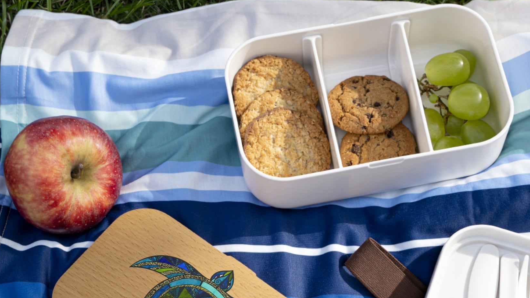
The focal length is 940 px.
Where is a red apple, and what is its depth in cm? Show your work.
Pixel: (62, 174)
Edges: (31, 123), (94, 225)
Span in the image = sqrt((94 - 31)**2 + (225 - 123)**2) = 120 px
Physical span ~ 7.8 cm
Depth = focal length * physical span / span in the image = 940 * 7.8 / 120 = 61.1 cm
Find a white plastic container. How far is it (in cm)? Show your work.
Pixel: (401, 65)
Edges: (237, 145), (499, 60)
Span in the image = sqrt((499 - 237)**2 + (145 - 60)**2) = 275 px
Physical span ~ 18.6 cm
Depth = focal length * physical span / span in the image = 940 * 18.6 / 275 = 63.6 cm
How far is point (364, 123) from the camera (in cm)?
62.0
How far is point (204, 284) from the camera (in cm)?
61.8
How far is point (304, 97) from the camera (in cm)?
63.7
